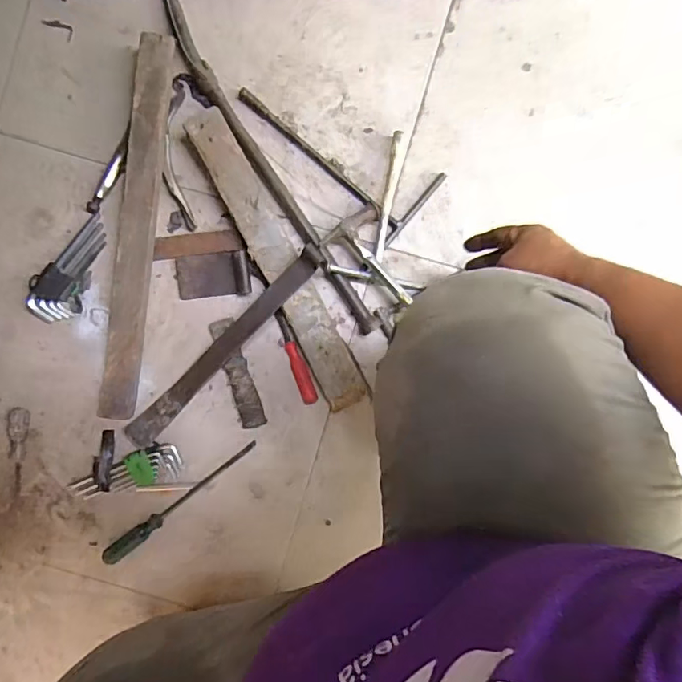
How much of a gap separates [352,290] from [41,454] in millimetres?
523

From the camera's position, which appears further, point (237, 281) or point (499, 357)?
point (237, 281)

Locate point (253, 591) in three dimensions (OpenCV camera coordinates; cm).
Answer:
(-13.2, 37.8, 73.7)

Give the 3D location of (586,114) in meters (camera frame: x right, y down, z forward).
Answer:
(0.354, -0.328, 0.744)

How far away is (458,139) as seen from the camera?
736 mm

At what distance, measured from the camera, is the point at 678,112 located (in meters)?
0.739

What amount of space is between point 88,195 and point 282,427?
0.453 meters

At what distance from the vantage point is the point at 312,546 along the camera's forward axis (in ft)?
2.409

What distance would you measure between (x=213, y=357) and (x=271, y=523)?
264 millimetres

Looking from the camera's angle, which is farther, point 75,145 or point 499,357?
point 75,145

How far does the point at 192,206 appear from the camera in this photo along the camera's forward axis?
71.6 cm

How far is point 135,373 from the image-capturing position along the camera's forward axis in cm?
70.6

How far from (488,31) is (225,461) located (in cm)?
73.5

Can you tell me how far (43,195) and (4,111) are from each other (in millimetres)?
139

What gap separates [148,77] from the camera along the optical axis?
2.213 ft

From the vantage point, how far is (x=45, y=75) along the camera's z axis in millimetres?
714

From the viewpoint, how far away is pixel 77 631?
0.712m

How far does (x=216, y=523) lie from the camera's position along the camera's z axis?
732 mm

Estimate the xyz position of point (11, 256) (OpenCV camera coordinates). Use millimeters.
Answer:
(-484, -124, 699)

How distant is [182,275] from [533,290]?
0.521 metres
